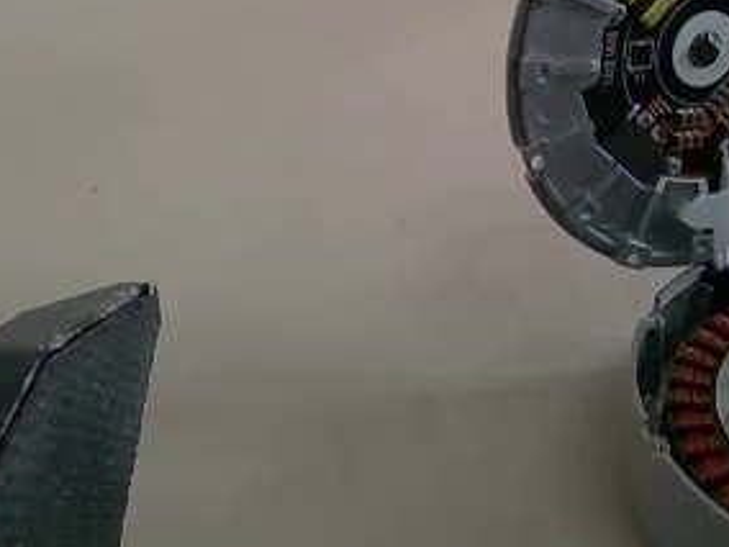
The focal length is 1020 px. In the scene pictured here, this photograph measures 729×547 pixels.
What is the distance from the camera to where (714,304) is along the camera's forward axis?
0.205 m

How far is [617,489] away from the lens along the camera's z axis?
0.203m

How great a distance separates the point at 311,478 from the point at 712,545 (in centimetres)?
7.8

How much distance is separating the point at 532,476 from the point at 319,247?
92mm

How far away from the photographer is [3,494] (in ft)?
0.222

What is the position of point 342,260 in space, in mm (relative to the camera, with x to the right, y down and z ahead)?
(-5, -4, 265)

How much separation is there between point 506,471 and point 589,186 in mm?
61

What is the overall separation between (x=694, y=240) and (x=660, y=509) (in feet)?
0.172

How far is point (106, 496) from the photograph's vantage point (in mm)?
88

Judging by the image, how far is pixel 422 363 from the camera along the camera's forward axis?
0.232 metres

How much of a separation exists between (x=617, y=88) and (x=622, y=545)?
0.086 metres

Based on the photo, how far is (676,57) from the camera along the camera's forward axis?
6.93 inches

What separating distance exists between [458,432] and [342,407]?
0.026 metres

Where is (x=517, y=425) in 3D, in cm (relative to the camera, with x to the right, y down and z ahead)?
(3.3, 3.2, 21.6)

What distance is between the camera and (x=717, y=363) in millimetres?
192

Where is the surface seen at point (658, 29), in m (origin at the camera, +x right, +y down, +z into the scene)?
(0.051, -0.042, 0.172)

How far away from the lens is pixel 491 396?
0.223 m

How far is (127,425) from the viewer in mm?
93
